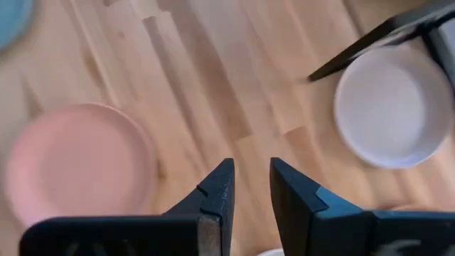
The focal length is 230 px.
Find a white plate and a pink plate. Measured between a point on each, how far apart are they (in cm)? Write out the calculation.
White plate: at (394, 111), depth: about 37.0 cm
Pink plate: at (81, 169), depth: about 33.8 cm
Offset across the image: about 49.2 cm
Depth offset = 37.0 - 33.8 = 3.2 cm
Straight-line distance = sqrt(offset across the image^2 + depth offset^2) = sqrt(49.2^2 + 3.2^2) = 49.3 cm
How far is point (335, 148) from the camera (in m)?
0.362
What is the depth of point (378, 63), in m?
0.371
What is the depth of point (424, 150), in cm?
35.9
